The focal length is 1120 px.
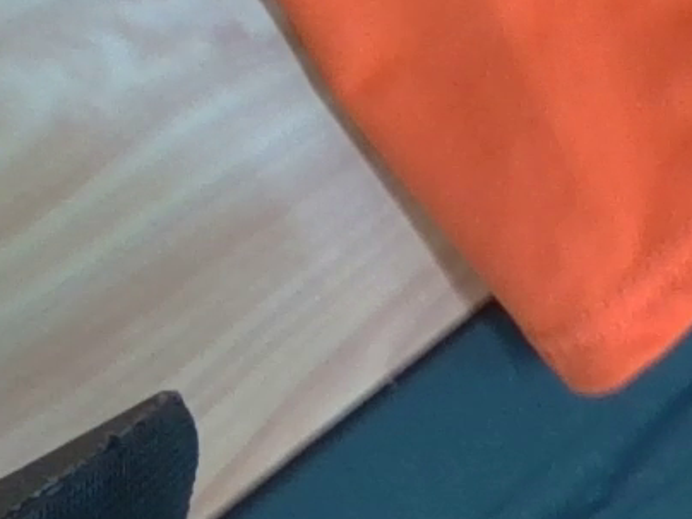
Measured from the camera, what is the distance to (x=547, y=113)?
21.0 cm

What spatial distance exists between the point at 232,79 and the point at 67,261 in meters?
0.041

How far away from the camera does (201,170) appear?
0.197 m

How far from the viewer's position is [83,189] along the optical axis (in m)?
0.189

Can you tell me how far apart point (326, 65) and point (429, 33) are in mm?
19

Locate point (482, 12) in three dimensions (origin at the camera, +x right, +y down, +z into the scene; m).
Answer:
(0.025, -0.045, 0.201)

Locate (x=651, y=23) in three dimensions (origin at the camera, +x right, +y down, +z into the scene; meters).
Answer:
(0.060, -0.046, 0.211)

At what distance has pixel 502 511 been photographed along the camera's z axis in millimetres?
243

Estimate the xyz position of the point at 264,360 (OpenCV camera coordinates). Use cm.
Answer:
(-1.4, 1.9, 21.1)

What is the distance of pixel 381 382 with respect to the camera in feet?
0.735

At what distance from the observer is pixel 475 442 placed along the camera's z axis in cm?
23.6

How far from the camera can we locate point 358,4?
0.194 meters

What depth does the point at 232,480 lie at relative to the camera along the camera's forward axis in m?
0.214

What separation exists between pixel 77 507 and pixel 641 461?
0.573ft

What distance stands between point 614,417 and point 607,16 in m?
0.094

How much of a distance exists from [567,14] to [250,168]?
6.6cm

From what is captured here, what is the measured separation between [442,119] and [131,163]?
2.18 inches

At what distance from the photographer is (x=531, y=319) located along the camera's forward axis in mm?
218
